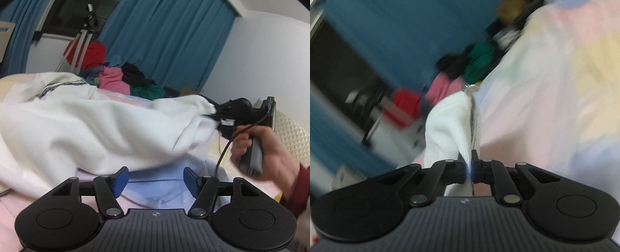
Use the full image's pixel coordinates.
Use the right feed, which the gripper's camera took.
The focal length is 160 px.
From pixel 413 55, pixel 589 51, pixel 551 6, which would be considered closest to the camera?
pixel 589 51

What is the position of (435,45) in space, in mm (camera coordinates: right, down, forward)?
(-294, -785, 1400)

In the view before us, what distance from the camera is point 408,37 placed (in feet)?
4.234

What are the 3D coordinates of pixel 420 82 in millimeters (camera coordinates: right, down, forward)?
(-438, -416, 1464)

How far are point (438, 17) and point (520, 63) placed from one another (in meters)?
1.272

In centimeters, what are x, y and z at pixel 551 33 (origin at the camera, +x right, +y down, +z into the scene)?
(29.1, -30.5, 40.9)

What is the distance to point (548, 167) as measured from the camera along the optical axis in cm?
21.9

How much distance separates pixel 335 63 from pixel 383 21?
2.501 ft

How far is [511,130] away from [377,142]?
171.4 centimetres

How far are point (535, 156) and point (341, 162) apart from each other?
2092 millimetres

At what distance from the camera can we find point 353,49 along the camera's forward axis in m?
1.265

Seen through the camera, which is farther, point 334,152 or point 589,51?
point 334,152

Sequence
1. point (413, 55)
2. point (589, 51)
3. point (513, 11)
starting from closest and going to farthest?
point (589, 51) → point (513, 11) → point (413, 55)

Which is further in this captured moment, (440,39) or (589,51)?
(440,39)

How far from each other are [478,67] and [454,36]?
0.632m

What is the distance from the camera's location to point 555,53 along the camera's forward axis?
360 millimetres

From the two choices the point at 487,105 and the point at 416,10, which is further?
the point at 416,10

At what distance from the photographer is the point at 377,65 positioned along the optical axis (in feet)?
4.187

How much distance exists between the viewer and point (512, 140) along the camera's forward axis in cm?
31.4

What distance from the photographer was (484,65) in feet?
3.367

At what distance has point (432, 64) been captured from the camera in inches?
57.28

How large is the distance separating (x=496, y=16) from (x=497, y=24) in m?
0.135

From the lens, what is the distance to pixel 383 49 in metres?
1.250
